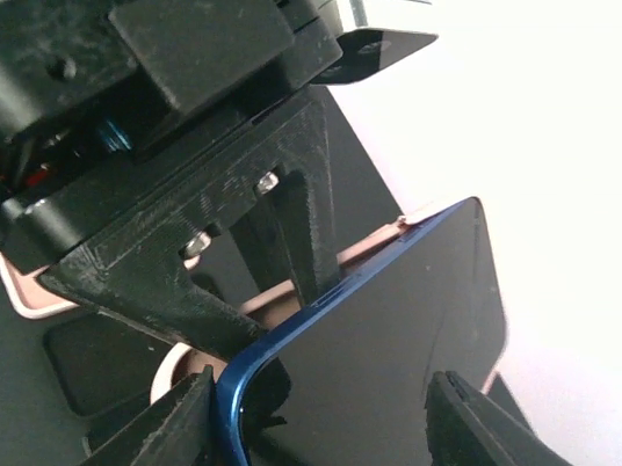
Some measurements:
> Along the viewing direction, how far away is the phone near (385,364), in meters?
0.124
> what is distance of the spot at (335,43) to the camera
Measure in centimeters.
9.5
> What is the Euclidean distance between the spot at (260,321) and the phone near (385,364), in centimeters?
3.7
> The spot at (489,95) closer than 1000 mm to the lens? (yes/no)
Yes.
